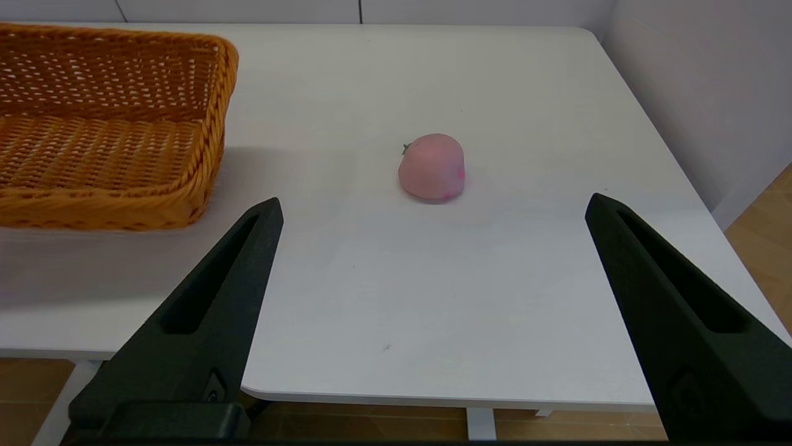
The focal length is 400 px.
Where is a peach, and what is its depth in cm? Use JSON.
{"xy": [431, 168], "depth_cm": 34.3}
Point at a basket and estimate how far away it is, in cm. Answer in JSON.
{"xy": [112, 124], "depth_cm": 42.2}
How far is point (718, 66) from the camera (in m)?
0.40
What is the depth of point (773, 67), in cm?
34.0
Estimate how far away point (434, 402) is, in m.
0.25
